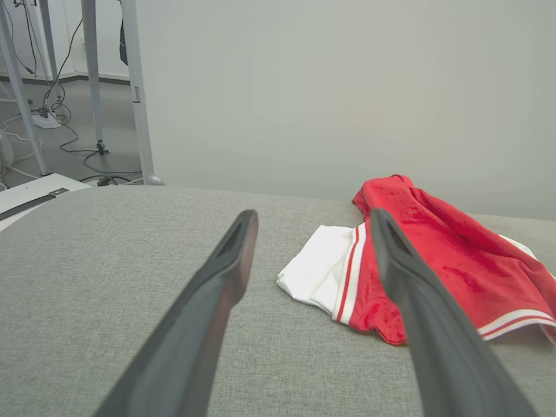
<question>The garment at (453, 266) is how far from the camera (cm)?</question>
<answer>30.1</answer>
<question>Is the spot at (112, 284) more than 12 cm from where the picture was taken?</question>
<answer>yes</answer>
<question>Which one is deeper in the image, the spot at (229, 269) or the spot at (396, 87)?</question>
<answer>spot at (396, 87)</answer>
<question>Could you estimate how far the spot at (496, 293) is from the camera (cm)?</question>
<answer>24.9</answer>
